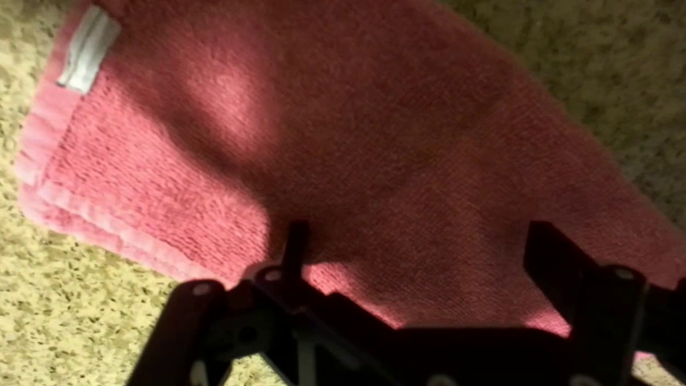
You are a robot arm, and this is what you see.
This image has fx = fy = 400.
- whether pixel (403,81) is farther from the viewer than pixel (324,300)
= Yes
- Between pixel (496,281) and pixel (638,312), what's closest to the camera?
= pixel (638,312)
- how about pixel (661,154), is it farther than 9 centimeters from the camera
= Yes
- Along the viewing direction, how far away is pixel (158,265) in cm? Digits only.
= 17.2
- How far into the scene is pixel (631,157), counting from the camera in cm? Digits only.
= 15.7
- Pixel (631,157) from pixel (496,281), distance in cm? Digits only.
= 7.1
